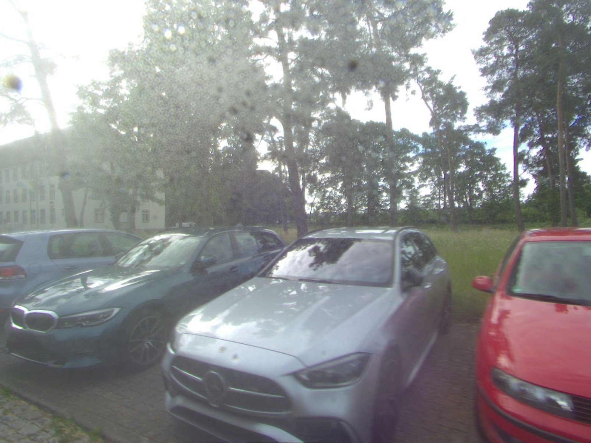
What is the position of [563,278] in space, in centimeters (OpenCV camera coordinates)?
(275, 56, 376)

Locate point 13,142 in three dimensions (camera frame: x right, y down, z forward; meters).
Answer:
(-17.56, -4.73, 22.30)

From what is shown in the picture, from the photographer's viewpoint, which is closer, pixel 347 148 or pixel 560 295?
pixel 560 295

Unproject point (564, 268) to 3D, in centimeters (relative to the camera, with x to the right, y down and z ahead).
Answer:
(273, 47, 374)

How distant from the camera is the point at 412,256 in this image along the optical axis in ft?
13.2

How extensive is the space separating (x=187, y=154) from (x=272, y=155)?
2.24 m

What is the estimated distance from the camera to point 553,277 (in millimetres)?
3772

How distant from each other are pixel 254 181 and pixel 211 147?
1.40 meters

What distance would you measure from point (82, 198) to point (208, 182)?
126ft

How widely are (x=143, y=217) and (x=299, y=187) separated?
5652 cm

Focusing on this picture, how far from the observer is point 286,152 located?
1018 centimetres

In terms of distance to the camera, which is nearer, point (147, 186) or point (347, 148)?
point (347, 148)

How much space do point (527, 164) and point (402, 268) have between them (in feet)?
168

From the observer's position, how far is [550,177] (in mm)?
42049

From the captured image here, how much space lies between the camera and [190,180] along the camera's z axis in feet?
81.9

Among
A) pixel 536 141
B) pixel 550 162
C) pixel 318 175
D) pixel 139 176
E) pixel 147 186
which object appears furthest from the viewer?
pixel 536 141

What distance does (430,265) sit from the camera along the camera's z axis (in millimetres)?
4434

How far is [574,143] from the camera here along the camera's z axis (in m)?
39.9

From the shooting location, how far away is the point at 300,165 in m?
10.7

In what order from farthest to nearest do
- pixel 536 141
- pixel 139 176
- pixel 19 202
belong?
1. pixel 19 202
2. pixel 536 141
3. pixel 139 176

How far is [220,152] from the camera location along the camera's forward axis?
2405cm

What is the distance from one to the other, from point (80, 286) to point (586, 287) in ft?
18.4
